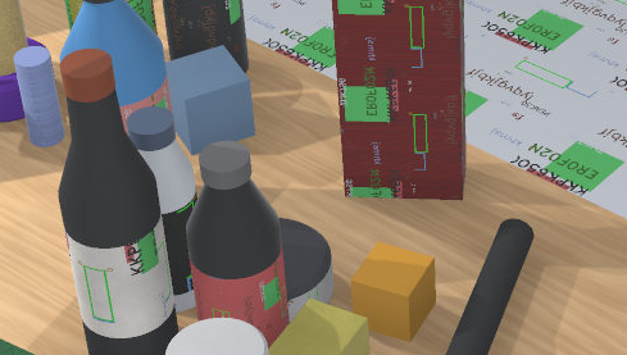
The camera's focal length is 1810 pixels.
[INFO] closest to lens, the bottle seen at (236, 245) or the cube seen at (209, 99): The bottle.
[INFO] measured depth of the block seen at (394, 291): 1.16m.
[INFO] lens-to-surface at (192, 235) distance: 1.08m.
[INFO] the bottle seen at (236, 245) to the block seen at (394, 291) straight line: 0.14m.
